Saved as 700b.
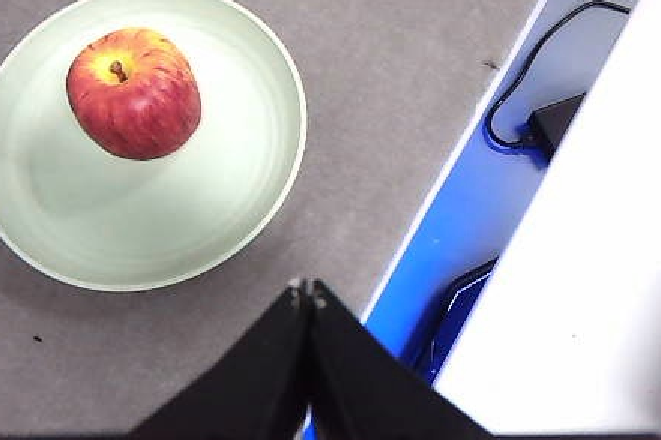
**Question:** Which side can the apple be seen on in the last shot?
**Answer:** left

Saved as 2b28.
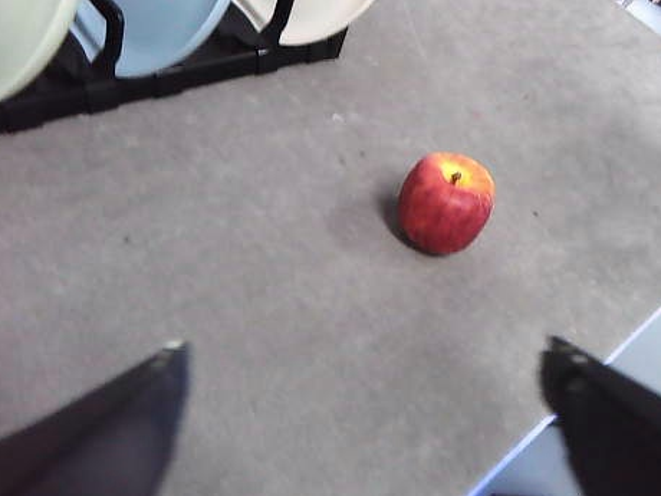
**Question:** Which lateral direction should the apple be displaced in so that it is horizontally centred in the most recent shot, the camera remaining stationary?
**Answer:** left

